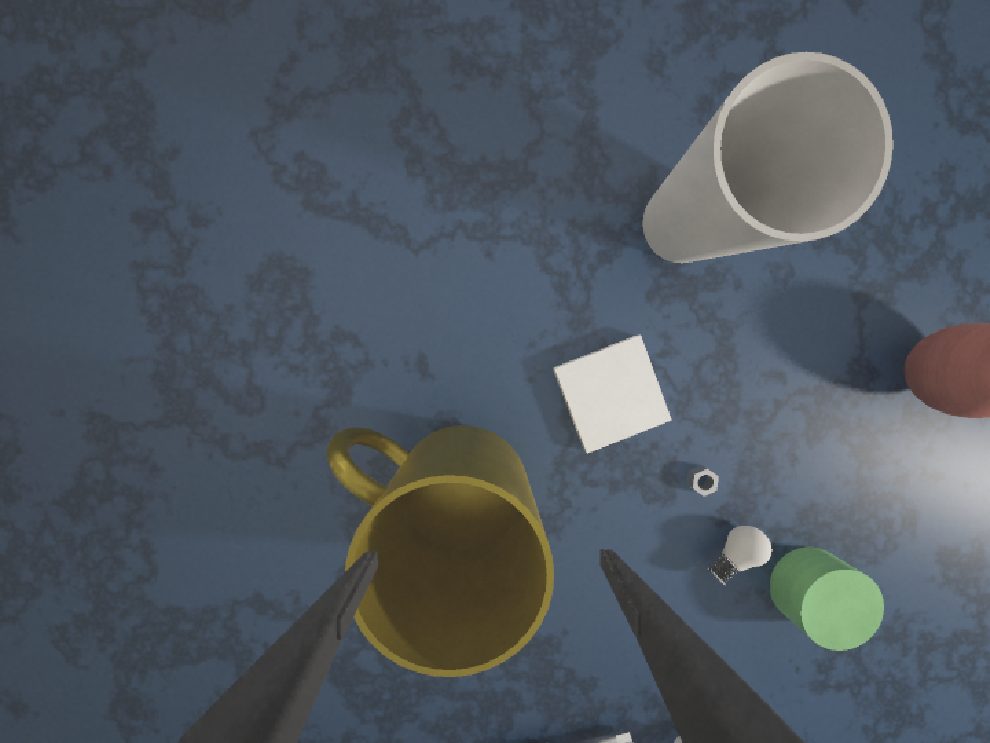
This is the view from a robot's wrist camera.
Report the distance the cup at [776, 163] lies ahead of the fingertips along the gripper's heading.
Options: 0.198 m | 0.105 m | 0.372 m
0.105 m
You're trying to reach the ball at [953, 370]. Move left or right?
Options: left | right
right
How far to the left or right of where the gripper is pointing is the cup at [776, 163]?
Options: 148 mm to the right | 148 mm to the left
148 mm to the right
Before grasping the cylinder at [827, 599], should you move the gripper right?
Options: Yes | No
Yes
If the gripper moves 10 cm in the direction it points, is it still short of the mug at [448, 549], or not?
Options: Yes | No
Yes
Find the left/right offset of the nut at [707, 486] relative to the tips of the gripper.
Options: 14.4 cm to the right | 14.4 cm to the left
14.4 cm to the right
